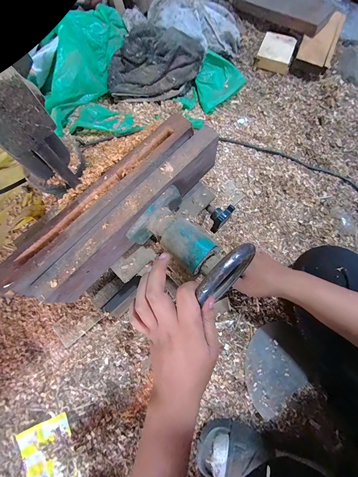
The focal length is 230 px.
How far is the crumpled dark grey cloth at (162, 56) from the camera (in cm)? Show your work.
Endpoints: (111, 61), (202, 61)
True size ≈ 22.8 cm
Size in the image = 202 − 111 = 91 px
Distance from the camera = focal length × true size ÷ size in the image = 230 × 22.8 ÷ 91 = 57.6 cm
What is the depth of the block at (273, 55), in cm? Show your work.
Endpoints: (281, 34), (269, 71)
True size ≈ 12.4 cm
Size in the image = √((281 − 269)² + (71 − 34)²) = 39 px
Distance from the camera = focal length × true size ÷ size in the image = 230 × 12.4 ÷ 39 = 73.1 cm
